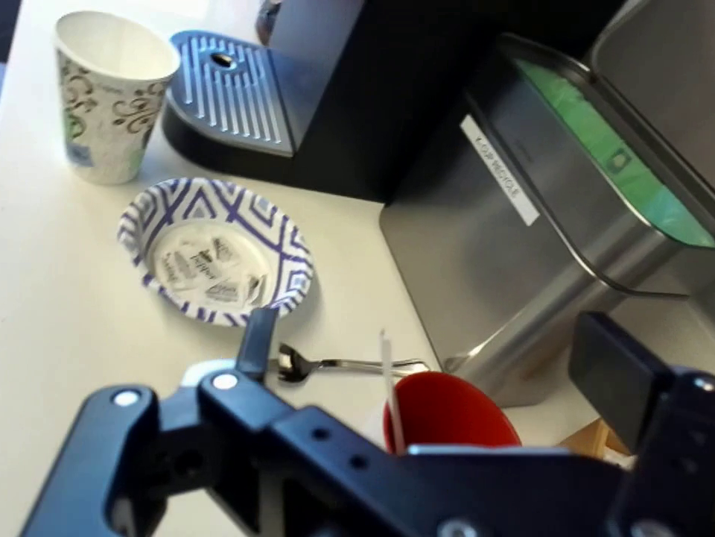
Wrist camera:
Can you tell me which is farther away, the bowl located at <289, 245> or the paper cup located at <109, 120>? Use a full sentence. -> Of the bowl located at <289, 245> and the paper cup located at <109, 120>, the more distant from the viewpoint is the bowl.
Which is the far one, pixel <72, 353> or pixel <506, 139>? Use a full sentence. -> Given pixel <72, 353> and pixel <506, 139>, the farther one from the lens is pixel <506, 139>.
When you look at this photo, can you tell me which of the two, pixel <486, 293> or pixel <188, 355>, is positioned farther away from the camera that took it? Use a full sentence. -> Between pixel <486, 293> and pixel <188, 355>, the more distant from the lens is pixel <486, 293>.
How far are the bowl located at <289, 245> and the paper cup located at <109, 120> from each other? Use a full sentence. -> The distance from the bowl located at <289, 245> to the paper cup located at <109, 120> is 168 mm.
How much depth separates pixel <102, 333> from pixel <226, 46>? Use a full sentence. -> The difference in camera distance, pixel <226, 46> minus pixel <102, 333>, is 247 mm.
